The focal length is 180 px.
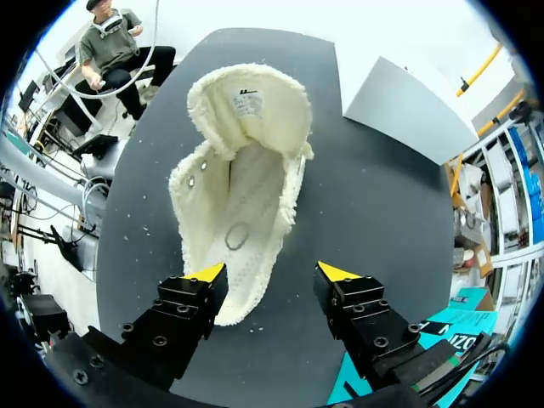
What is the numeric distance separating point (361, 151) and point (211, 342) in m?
0.350

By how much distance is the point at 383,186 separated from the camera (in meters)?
0.244

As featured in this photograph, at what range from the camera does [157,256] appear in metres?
0.184

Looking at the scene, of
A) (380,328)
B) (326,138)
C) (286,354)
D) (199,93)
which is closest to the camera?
(380,328)

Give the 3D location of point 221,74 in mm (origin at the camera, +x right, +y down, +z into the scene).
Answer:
(-35, -88, 98)

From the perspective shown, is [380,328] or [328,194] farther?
[328,194]

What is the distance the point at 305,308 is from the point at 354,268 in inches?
3.24

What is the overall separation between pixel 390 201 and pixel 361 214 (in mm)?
66

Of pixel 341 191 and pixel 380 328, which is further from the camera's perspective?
pixel 341 191

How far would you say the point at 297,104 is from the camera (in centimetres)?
10.7

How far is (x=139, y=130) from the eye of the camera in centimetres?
22.9

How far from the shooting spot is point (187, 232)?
13.3cm

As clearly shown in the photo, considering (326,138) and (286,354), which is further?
(326,138)

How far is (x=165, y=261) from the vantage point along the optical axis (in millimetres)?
184

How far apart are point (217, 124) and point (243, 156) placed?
0.321 ft

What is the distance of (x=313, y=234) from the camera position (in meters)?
0.214

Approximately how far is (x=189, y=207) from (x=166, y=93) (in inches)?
11.32

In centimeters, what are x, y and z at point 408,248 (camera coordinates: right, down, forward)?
(21.7, 7.5, 22.1)

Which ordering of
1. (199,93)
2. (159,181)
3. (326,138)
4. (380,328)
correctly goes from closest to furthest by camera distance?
(380,328)
(199,93)
(159,181)
(326,138)

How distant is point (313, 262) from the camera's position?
20.4 cm

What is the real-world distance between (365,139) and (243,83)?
0.241 metres

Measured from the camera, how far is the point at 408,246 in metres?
0.222

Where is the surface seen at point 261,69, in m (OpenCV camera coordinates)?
(-0.008, -0.089, 0.097)
